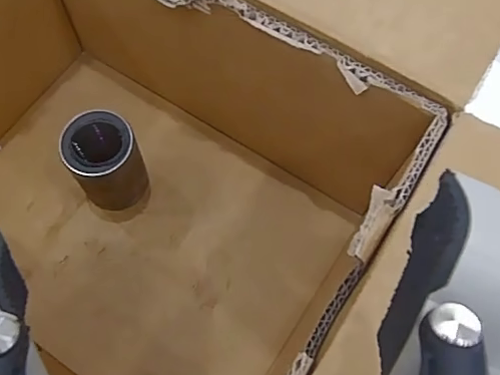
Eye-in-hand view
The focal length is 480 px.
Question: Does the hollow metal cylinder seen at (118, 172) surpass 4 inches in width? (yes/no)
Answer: no

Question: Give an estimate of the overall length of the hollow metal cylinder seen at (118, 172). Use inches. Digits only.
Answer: 3.0

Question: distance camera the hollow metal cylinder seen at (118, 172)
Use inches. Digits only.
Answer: 12.6

